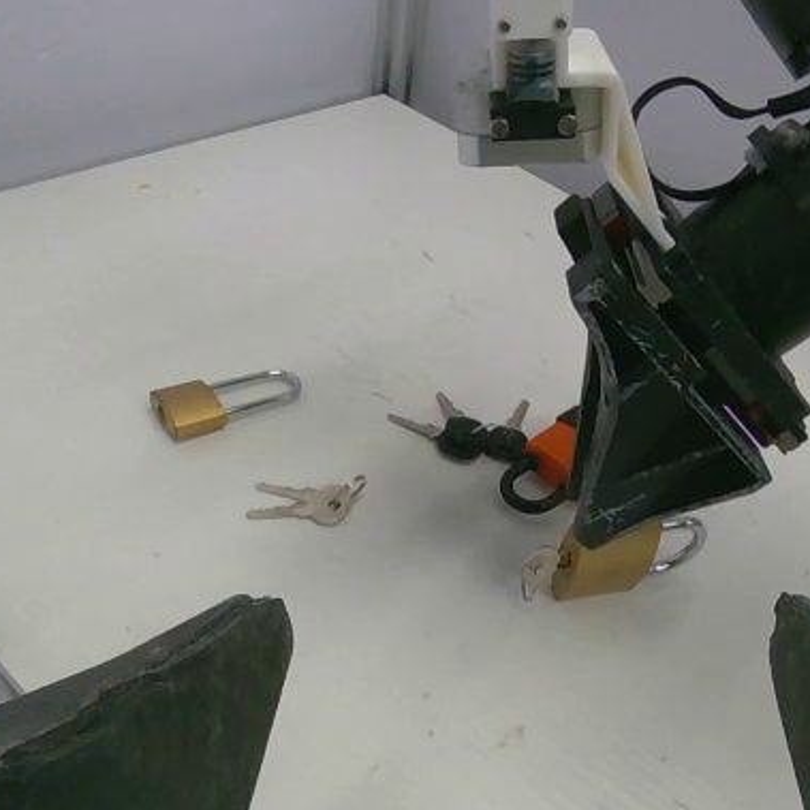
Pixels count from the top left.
In gripper-forward terms, how far away is the brass padlock at (191, 409) from the tips in inches? A rough figure will do.
8 in.

Give the lateral move that would center the gripper on the brass padlock at (191, 409). Measure in inches. A rough figure will do.
Left: 6 in.

